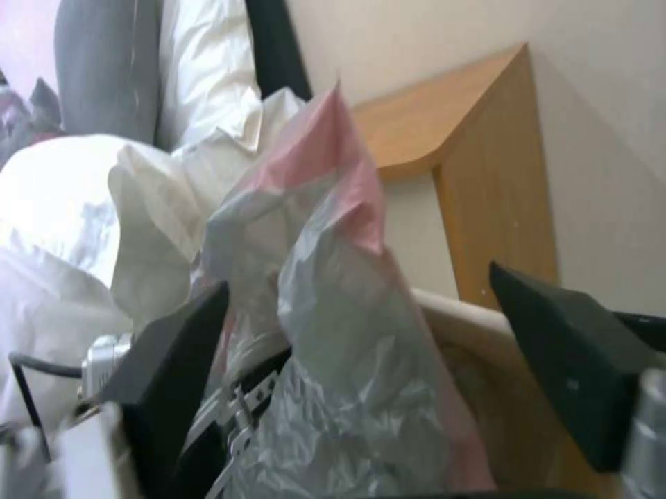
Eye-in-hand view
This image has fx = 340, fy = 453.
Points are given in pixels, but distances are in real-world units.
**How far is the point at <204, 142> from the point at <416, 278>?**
45.6 cm

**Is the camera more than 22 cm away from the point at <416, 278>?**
yes

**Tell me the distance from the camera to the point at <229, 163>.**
66.9 cm

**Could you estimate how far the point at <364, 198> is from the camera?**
13.4 cm

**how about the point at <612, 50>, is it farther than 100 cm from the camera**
no

